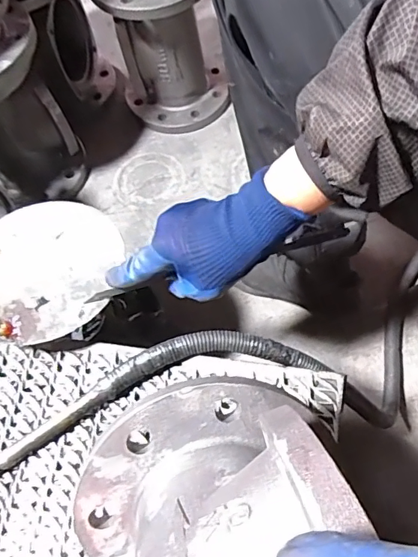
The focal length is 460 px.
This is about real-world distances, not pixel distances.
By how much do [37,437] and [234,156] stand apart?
0.61 metres

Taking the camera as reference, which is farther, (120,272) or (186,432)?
(120,272)

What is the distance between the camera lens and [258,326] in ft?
2.24

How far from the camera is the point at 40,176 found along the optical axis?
865 millimetres

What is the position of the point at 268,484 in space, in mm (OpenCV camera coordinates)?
(28, 98, 204)

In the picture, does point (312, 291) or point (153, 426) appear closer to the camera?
point (153, 426)

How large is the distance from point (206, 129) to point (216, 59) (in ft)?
0.69

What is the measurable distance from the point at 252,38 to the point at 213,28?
78.0cm

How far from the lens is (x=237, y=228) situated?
372 mm

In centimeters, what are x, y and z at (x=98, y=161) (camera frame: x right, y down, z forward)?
(-19.0, -20.0, 89.4)

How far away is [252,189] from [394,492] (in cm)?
48.0

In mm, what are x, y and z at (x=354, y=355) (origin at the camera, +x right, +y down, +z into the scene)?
(212, 113, 642)

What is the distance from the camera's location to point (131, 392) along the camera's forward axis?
451 mm

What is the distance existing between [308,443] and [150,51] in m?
0.79

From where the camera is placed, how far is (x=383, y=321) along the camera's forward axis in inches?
25.99

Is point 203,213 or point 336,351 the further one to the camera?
point 336,351

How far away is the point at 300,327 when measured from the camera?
2.205ft

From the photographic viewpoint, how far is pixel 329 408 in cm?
40.6

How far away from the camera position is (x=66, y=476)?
0.42 m

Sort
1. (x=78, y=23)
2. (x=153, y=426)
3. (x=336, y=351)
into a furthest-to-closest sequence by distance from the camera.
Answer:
(x=78, y=23) > (x=336, y=351) > (x=153, y=426)

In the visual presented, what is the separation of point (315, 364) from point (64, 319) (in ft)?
0.82

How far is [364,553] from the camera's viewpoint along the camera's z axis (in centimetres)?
11.8

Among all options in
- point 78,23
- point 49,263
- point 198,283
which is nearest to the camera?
point 198,283
